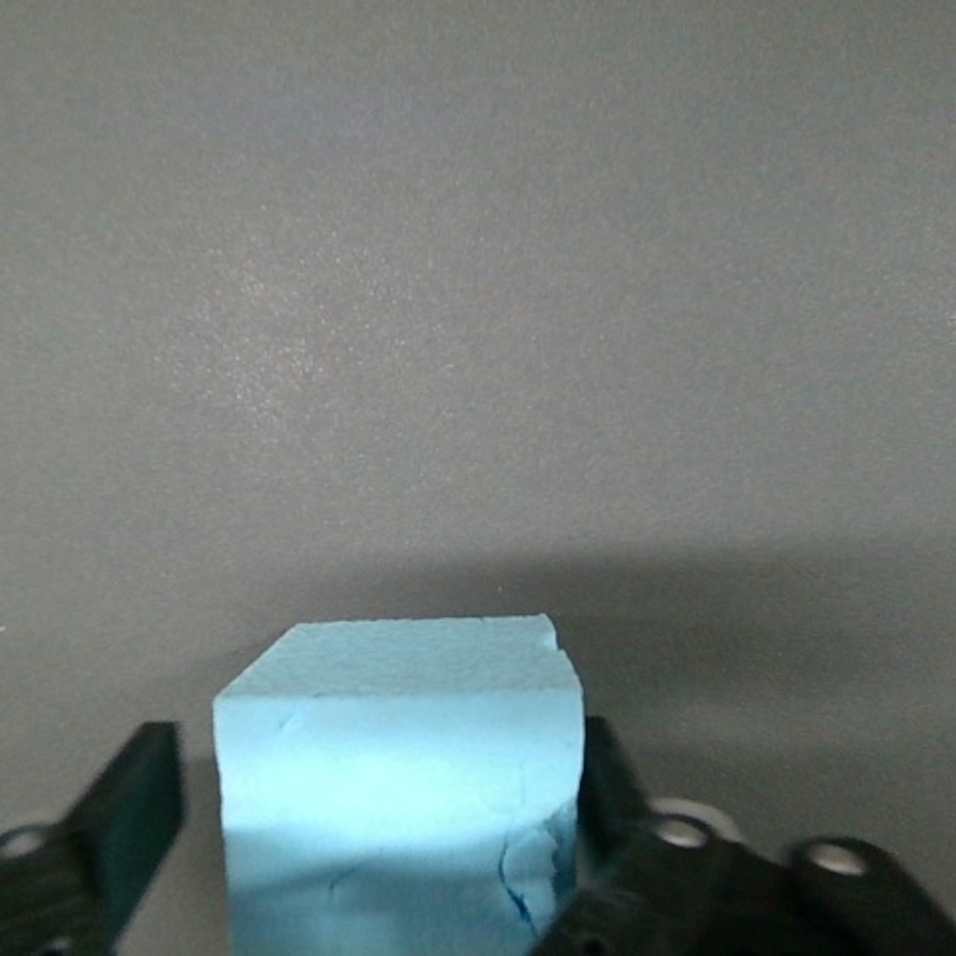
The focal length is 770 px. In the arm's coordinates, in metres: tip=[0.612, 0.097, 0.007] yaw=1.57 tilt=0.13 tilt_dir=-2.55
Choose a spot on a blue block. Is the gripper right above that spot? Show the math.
Blue block: pixel (403, 787)
Spot straight below the gripper: (378, 778)
Gap right in the image ≈ 0.011 m
Gap up in the image ≈ 0.016 m
Image right, in the arm's axes = (cos(yaw), sin(yaw)) = (cos(1.57), sin(1.57)) = (0.001, 1.000)
Image up, in the arm's axes = (-sin(yaw), cos(yaw)) = (-1.000, 0.001)
Move = gap right × image right + gap up × image up = 0.011 × (0.001, 1.000) + 0.016 × (-1.000, 0.001) = (-0.016, 0.011) m
Goal = tip + move = (0.612, 0.097) + (-0.016, 0.011) = (0.596, 0.108) m
Distance to move = √((-0.016)² + 0.011²) = 0.019 m
Lined up (within 0.02 m)? 0.019 < 0.02, so yes
